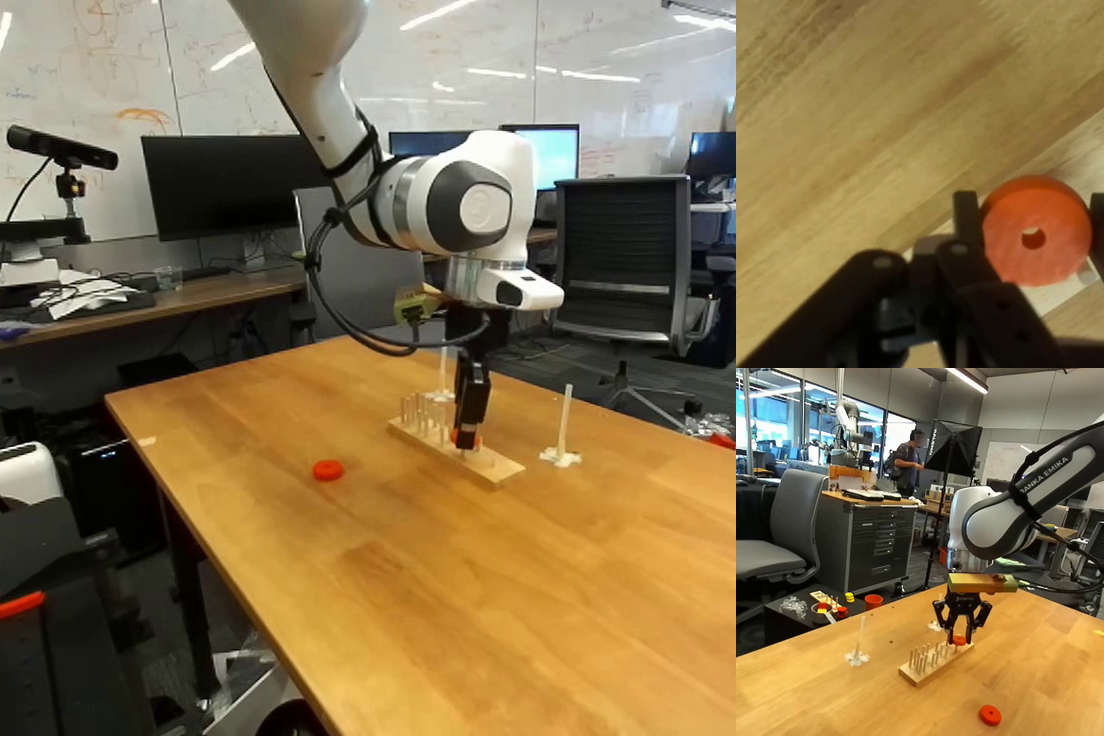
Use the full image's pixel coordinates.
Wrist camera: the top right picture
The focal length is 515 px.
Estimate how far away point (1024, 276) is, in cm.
16.1
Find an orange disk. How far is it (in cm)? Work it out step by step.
Pixel: (1037, 217)
Endpoints: (1035, 175), (1039, 287)
Span in pixels = √((1039 - 1035)² + (287 - 175)²) = 112 px
True span ≈ 3.5 cm
Distance = focal length × true span / span in pixels = 515 × 3.5 / 112 = 16.1 cm
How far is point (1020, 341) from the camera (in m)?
0.087
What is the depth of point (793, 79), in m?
0.200
